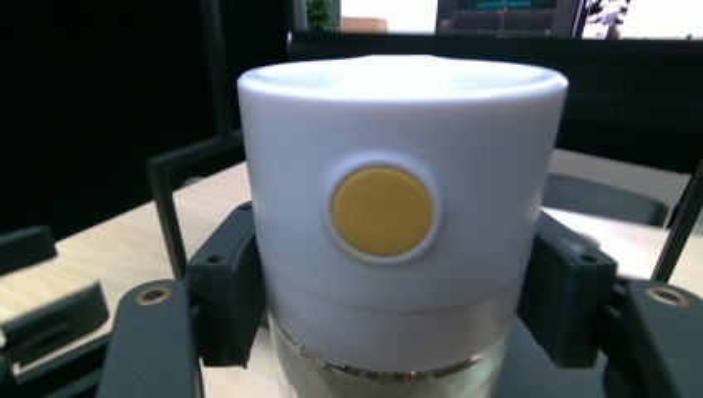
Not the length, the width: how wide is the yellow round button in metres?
0.016
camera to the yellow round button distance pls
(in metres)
0.057
